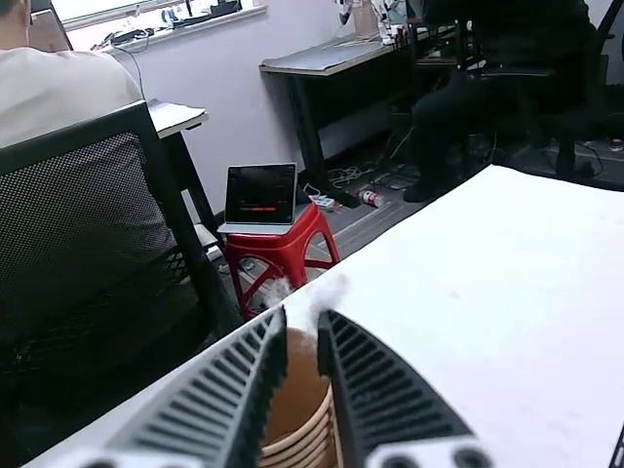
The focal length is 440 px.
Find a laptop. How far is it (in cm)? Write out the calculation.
Location: (260, 192)
Edges: (262, 165), (262, 234)
Apparent size = 234 - 165 = 69 px
Real size ~ 21.8 cm
Distance from the camera = focal length * real size / apparent size = 440 * 21.8 / 69 = 139.0 cm
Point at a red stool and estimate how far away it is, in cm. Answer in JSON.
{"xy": [283, 253], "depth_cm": 131.3}
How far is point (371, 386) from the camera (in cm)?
9.7
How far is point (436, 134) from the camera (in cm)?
189.9
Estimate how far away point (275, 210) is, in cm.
135.2
